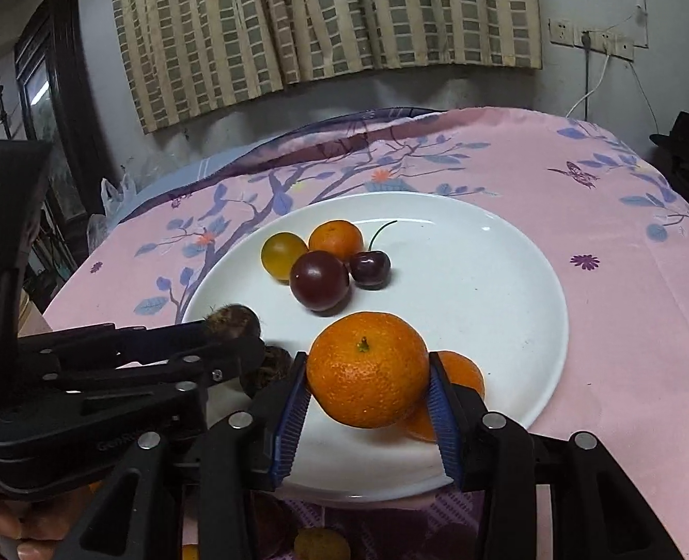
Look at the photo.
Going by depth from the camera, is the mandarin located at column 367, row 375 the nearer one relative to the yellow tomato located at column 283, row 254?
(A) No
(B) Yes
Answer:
(B)
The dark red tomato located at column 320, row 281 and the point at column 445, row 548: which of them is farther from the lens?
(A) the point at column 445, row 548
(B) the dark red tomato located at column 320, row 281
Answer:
(B)
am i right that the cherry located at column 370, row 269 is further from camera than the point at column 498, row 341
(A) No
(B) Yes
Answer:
(B)
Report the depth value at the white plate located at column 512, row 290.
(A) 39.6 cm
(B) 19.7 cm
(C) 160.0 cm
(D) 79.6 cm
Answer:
(B)
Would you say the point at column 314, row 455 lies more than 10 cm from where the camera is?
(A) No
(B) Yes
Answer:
(B)
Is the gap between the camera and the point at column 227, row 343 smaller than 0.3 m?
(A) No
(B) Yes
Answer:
(B)
